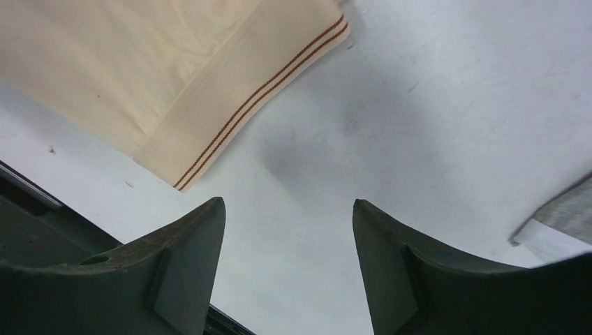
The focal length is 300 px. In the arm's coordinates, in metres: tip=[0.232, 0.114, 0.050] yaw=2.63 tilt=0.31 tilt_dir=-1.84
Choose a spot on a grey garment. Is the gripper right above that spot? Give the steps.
Grey garment: pixel (566, 214)
Spot straight below the gripper: (293, 160)
Error right in the image ~ 0.170 m
Error up in the image ~ -0.026 m
Image right, in the arm's axes = (cos(yaw), sin(yaw)) = (cos(2.63), sin(2.63)) = (-0.872, 0.490)
Image up, in the arm's axes = (-sin(yaw), cos(yaw)) = (-0.490, -0.872)
Move = error right * image right + error up * image up = 0.170 * (-0.872, 0.490) + (-0.026) * (-0.490, -0.872) = (-0.136, 0.106) m
Target = tip + move = (0.232, 0.114) + (-0.136, 0.106) = (0.096, 0.220) m
Distance to move = sqrt((-0.136)**2 + 0.106**2) = 0.172 m
Lined up (within 0.02 m)? 0.172 >= 0.02, so no
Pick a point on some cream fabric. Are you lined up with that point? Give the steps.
Cream fabric: pixel (159, 71)
Spot straight below the gripper: (293, 160)
Error right in the image ~ -0.071 m
Error up in the image ~ 0.052 m
Image right, in the arm's axes = (cos(yaw), sin(yaw)) = (cos(2.63), sin(2.63)) = (-0.872, 0.490)
Image up, in the arm's axes = (-sin(yaw), cos(yaw)) = (-0.490, -0.872)
Move = error right * image right + error up * image up = -0.071 * (-0.872, 0.490) + 0.052 * (-0.490, -0.872) = (0.036, -0.080) m
Target = tip + move = (0.232, 0.114) + (0.036, -0.080) = (0.268, 0.034) m
Distance to move = sqrt(0.036**2 + (-0.080)**2) = 0.088 m
Lined up (within 0.02 m)? 0.088 >= 0.02, so no
